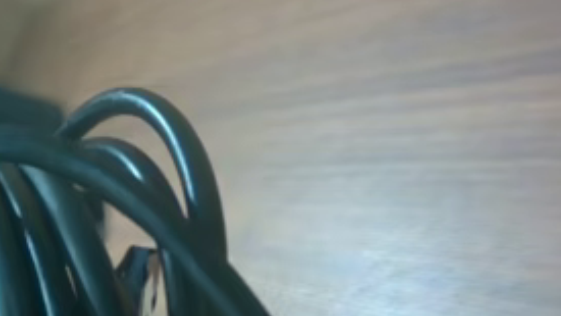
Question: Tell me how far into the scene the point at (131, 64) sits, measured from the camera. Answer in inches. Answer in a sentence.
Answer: From the lens, the point at (131, 64) is about 24.6 inches away.

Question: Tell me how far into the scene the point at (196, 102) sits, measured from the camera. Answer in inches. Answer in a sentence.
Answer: From the lens, the point at (196, 102) is about 20.1 inches away.

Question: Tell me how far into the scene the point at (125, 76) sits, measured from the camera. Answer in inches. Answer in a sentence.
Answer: From the lens, the point at (125, 76) is about 24.5 inches away.

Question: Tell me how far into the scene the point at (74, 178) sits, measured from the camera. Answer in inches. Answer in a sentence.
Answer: From the lens, the point at (74, 178) is about 3.0 inches away.

